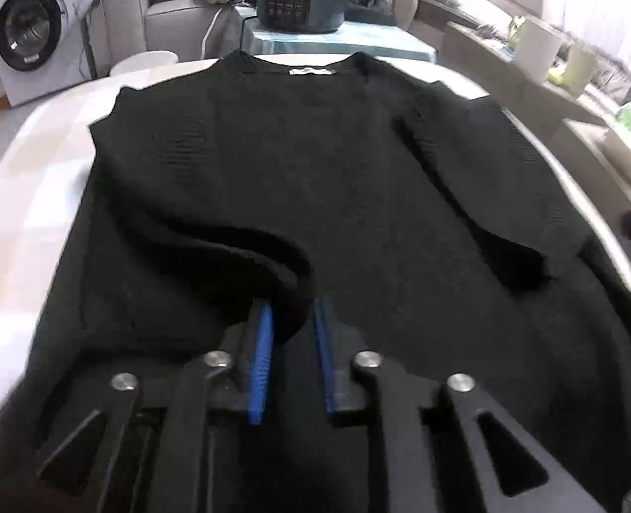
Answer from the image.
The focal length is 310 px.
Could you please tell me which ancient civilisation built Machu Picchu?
Machu Picchu was built by the Inca civilisation in the 15th century.
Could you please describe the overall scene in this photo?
A dark long-sleeved garment is spread out on a table with a pale checked covering, and its sleeves are folded in over the body. A black two-fingered gripper with blue pads reaches in from the bottom of the view. Household furnishings and an appliance can be seen in the background.
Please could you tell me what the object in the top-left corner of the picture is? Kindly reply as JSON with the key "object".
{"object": "washing machine"}
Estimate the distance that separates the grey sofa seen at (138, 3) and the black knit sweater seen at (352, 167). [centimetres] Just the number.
172.0
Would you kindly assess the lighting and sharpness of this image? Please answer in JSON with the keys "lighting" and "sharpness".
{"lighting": "bright, with pale overexposed areas near the top right and left side", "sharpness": "somewhat soft, with little fine detail"}
